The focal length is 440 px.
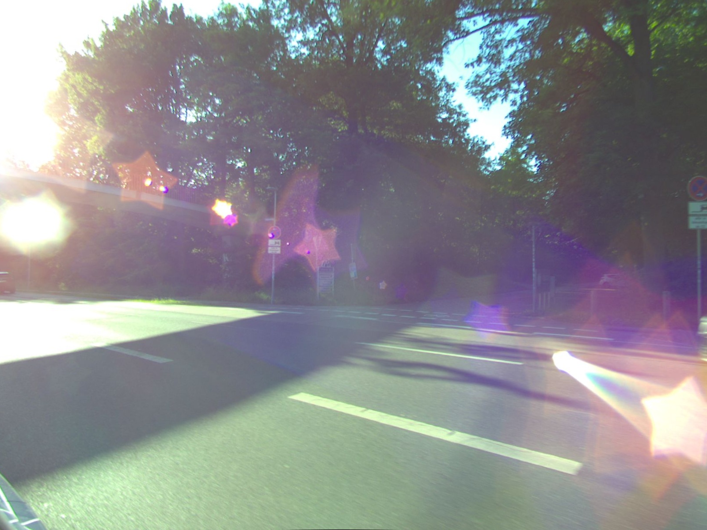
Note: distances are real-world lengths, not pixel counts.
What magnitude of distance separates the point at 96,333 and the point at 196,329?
2394mm

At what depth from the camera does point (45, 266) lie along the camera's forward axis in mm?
49555

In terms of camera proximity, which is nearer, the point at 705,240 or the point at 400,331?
the point at 400,331

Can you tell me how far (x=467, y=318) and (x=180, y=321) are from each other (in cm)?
858

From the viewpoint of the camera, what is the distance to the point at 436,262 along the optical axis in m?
33.1

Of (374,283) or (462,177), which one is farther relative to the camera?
(462,177)

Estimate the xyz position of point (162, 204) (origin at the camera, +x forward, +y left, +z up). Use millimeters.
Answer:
(24325, 10627, 3278)

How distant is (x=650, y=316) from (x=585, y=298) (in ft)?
53.3

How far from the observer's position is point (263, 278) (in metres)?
26.4

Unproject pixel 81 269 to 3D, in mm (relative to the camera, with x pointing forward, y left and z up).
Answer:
(41993, 26251, -407)

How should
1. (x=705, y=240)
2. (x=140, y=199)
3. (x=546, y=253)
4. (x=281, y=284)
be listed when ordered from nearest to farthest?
(x=705, y=240)
(x=140, y=199)
(x=281, y=284)
(x=546, y=253)

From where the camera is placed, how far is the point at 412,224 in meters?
31.7

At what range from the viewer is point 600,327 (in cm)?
1097

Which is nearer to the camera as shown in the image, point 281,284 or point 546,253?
point 281,284

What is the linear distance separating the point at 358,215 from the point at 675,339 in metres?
16.6

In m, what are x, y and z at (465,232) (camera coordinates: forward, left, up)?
(37.62, -9.52, 2.73)

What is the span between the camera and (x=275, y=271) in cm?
2767

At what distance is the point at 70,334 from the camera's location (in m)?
10.6

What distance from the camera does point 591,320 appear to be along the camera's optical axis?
40.9ft

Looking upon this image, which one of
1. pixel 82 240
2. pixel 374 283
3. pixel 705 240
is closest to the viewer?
pixel 705 240

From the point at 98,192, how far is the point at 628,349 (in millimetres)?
22690

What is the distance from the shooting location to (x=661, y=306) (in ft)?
46.1

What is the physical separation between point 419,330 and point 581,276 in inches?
3177
